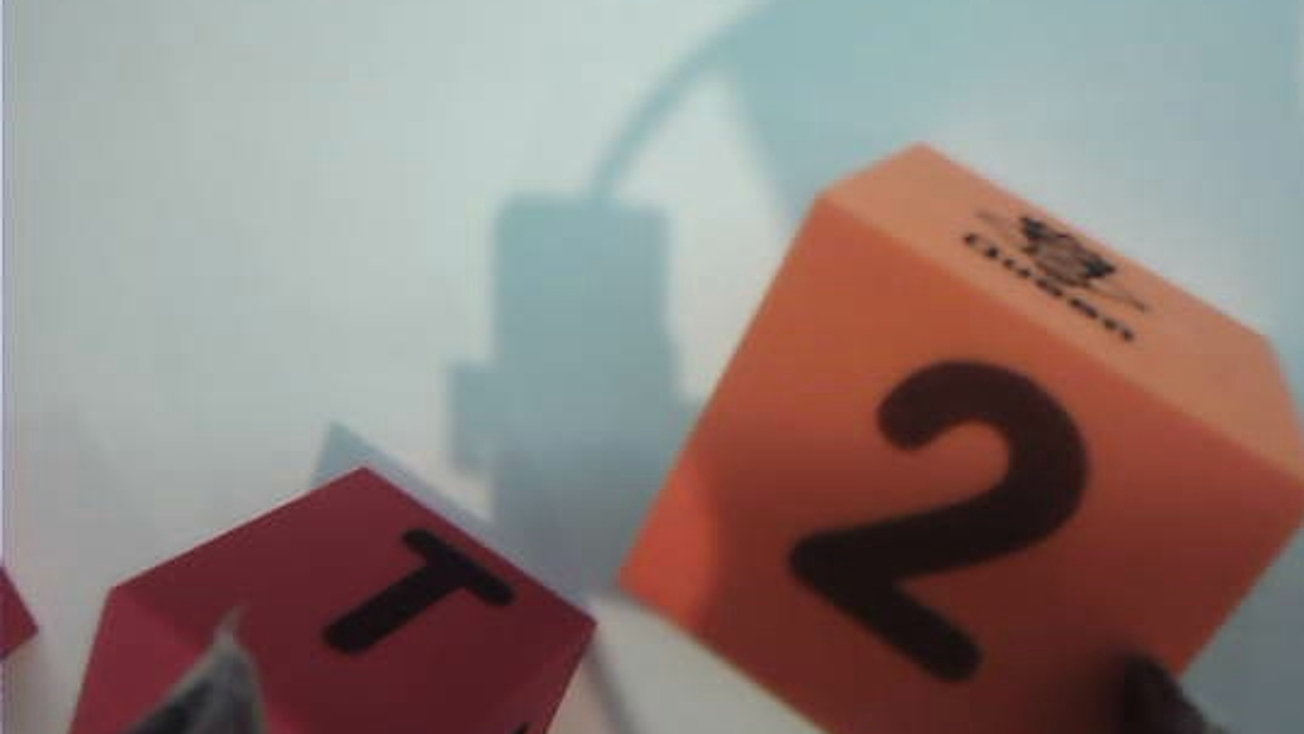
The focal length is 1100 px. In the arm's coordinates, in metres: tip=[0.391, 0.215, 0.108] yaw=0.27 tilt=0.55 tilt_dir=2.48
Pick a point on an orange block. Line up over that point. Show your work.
Orange block: pixel (970, 497)
Going straight down, the gripper lands at: (780, 584)
Error right in the picture ~ 0.020 m
Error up in the picture ~ 0.012 m
Picture right, in the arm's axes = (cos(yaw), sin(yaw)) = (cos(0.27), sin(0.27)) = (0.964, 0.267)
Picture up, in the arm's axes = (-sin(yaw), cos(yaw)) = (-0.267, 0.964)
Move = error right * picture right + error up * picture up = 0.020 * (0.964, 0.267) + 0.012 * (-0.267, 0.964) = (0.016, 0.017) m
Goal = tip + move = (0.391, 0.215) + (0.016, 0.017) = (0.407, 0.232) m
Length of the move = sqrt(0.016**2 + 0.017**2) = 0.023 m
Lined up before the move (within 0.02 m)? 0.023 >= 0.02, so no
